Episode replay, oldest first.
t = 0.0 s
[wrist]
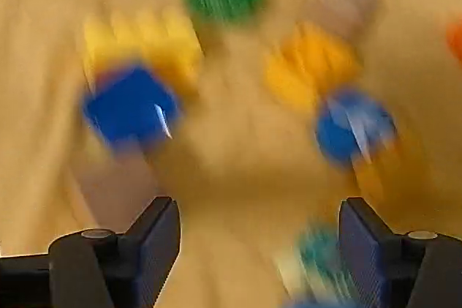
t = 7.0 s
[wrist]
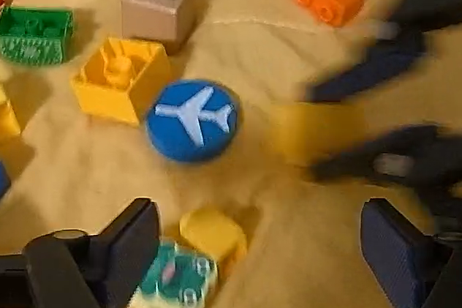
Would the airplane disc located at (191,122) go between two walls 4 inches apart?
yes
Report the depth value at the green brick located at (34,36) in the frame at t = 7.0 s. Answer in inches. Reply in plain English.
The camera is 9.8 inches from the green brick located at (34,36) in the frame at t = 7.0 s.
